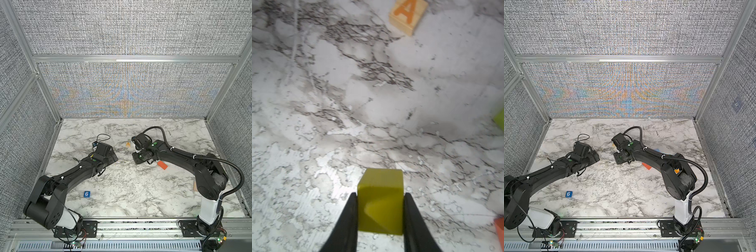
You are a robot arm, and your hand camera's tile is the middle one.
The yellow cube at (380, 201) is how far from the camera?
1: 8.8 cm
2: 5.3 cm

1

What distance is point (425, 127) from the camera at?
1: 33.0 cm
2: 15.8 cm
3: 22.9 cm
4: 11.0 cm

2

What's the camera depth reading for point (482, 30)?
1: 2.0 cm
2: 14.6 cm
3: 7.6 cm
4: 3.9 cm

2

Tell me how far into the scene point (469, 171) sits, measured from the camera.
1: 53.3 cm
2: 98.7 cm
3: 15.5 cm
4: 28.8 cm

3

